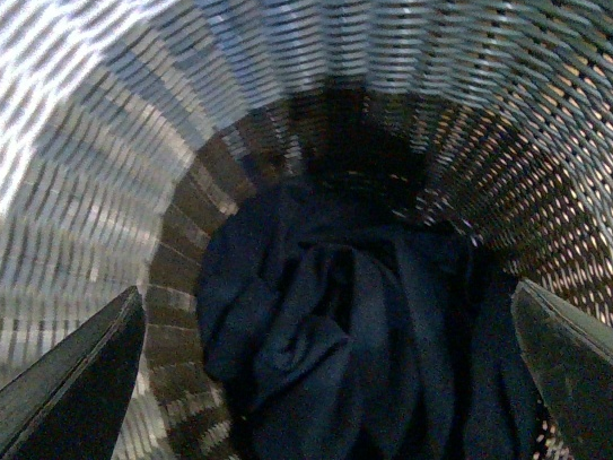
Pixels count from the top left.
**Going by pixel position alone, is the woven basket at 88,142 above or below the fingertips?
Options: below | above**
above

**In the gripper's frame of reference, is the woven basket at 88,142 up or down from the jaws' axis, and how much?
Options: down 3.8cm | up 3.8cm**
down 3.8cm

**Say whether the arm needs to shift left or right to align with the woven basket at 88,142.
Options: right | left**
left

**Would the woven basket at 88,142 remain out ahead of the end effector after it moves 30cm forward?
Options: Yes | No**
No

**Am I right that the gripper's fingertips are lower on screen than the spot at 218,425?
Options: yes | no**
no

